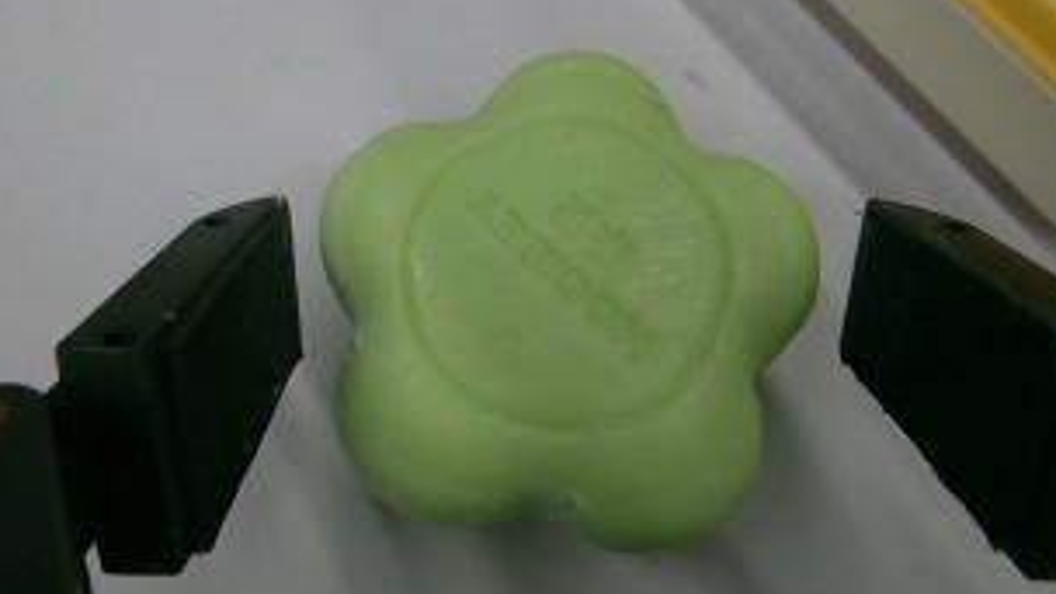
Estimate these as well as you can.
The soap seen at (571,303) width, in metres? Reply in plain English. The breadth of the soap seen at (571,303) is about 0.060 meters.
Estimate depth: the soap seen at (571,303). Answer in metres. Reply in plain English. The scene depth at the soap seen at (571,303) is 0.087 meters.
